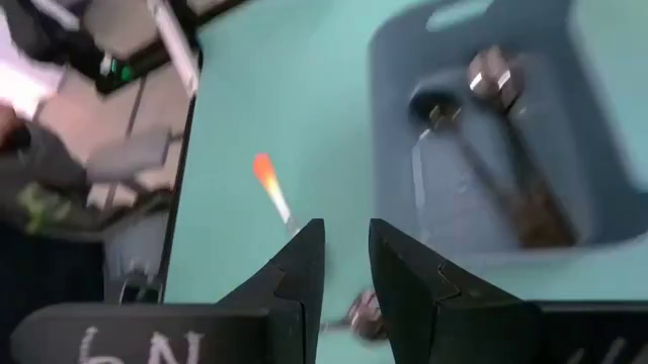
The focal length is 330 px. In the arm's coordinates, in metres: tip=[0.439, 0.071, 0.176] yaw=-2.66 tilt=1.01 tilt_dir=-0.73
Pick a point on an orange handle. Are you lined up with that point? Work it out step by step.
Orange handle: at (268, 187)
Spot straight below the gripper: (451, 312)
Error right in the picture: about -0.163 m
Error up in the picture: about 0.141 m
Picture right, in the arm's axes = (cos(yaw), sin(yaw)) = (cos(-2.66), sin(-2.66)) = (-0.886, -0.463)
Picture up, in the arm's axes = (-sin(yaw), cos(yaw)) = (0.463, -0.886)
Move = error right * picture right + error up * picture up = -0.163 * (-0.886, -0.463) + 0.141 * (0.463, -0.886) = (0.210, -0.049) m
New position = tip + move = (0.439, 0.071) + (0.210, -0.049) = (0.649, 0.022) m
Distance to move = sqrt(0.210^2 + (-0.049)^2) = 0.216 m
Lined up (within 0.02 m)? 0.216 >= 0.02, so no
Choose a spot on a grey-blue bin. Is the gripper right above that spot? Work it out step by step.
Grey-blue bin: at (597, 121)
Spot straight below the gripper: (451, 312)
Error right in the picture: about 0.118 m
Error up in the picture: about 0.099 m
Picture right, in the arm's axes = (cos(yaw), sin(yaw)) = (cos(-2.66), sin(-2.66)) = (-0.886, -0.463)
Picture up, in the arm's axes = (-sin(yaw), cos(yaw)) = (0.463, -0.886)
Move = error right * picture right + error up * picture up = 0.118 * (-0.886, -0.463) + 0.099 * (0.463, -0.886) = (-0.059, -0.142) m
New position = tip + move = (0.439, 0.071) + (-0.059, -0.142) = (0.380, -0.071) m
Distance to move = sqrt((-0.059)^2 + (-0.142)^2) = 0.154 m
Lined up (within 0.02 m)? 0.154 >= 0.02, so no
